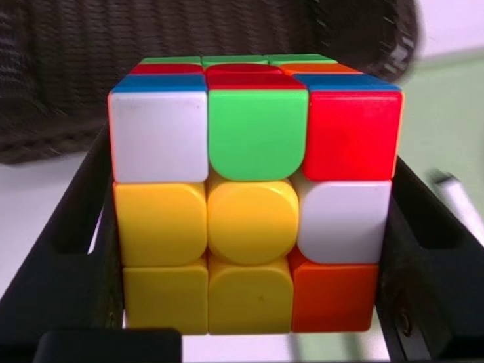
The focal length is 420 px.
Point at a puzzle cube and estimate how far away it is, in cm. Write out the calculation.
Position in the image: (254, 194)
Endpoints: (208, 223), (298, 222)
Size in pixels = √((298 - 208)² + (223 - 222)²) = 90 px
Real size ≈ 2.0 cm
Depth = focal length · real size / size in pixels = 420 · 2.0 / 90 = 9.3 cm
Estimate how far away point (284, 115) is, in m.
0.086
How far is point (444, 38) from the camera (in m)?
0.339
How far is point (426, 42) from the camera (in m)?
0.340
